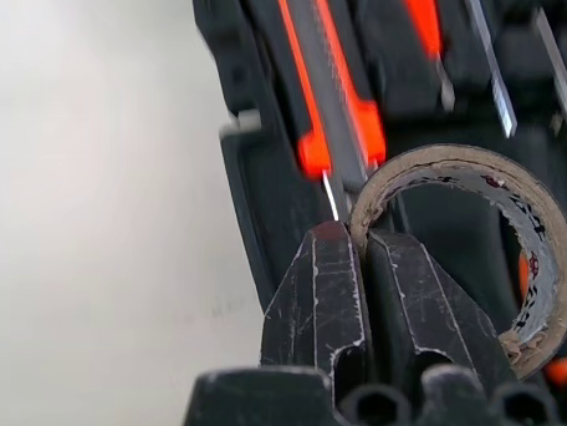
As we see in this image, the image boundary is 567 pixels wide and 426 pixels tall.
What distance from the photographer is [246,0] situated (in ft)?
0.589

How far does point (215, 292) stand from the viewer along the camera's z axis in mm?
173

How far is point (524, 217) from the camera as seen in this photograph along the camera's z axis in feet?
0.340

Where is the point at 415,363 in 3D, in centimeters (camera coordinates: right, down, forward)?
(1.7, 1.9, 6.2)

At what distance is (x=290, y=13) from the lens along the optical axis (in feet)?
0.569

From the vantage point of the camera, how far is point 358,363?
2.49 inches

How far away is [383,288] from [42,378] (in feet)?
0.458

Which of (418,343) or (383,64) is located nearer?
(418,343)

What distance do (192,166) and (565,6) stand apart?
0.152 metres

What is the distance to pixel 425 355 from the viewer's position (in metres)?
0.062

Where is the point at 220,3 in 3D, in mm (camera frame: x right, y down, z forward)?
(-22, -75, 181)

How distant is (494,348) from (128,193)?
0.148m

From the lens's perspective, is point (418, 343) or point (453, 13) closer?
point (418, 343)

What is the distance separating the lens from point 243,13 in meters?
0.177

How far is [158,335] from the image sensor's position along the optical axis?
17.0cm

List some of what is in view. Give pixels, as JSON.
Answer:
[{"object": "tape roll", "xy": [476, 249]}]

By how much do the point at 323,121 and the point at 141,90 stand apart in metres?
0.077

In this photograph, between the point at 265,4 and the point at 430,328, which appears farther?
the point at 265,4
